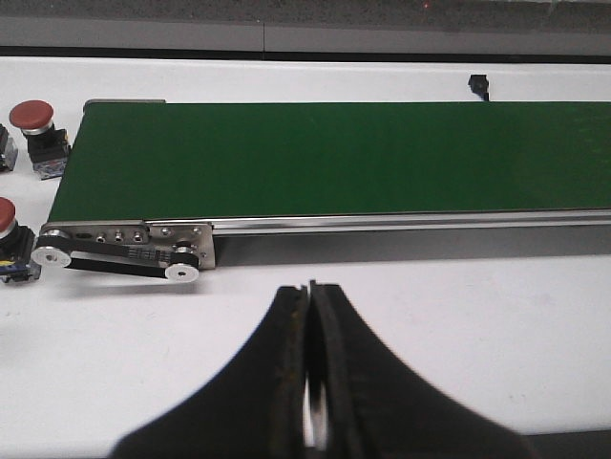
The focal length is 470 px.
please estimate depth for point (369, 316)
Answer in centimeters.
41.0 centimeters
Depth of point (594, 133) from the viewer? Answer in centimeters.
47.2 centimeters
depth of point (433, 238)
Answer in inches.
18.5 inches
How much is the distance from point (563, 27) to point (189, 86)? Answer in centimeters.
50.9 centimeters
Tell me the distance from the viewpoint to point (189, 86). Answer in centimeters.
60.1 centimeters
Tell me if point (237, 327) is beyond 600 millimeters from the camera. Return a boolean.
False
